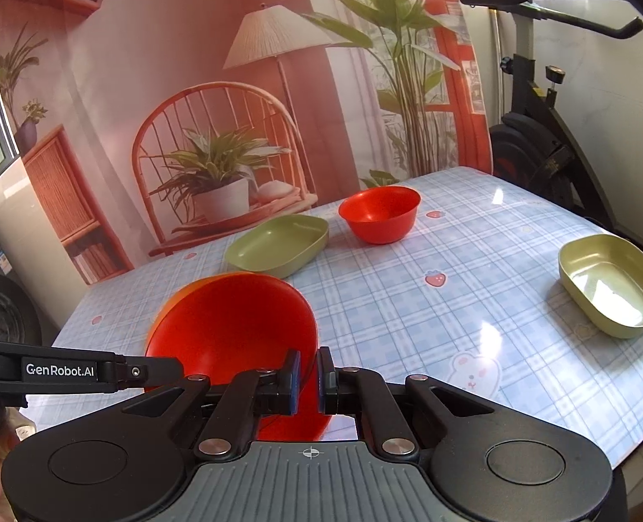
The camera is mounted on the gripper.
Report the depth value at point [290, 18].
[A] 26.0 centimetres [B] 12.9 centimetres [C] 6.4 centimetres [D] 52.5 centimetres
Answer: D
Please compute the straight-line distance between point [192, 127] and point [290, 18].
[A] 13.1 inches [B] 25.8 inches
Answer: A
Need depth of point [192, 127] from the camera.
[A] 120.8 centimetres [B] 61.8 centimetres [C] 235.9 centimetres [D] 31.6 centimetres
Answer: B
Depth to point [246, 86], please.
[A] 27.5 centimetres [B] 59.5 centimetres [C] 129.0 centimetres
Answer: B
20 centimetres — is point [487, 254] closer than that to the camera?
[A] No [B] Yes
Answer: A
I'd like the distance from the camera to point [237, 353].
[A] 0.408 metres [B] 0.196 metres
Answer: B
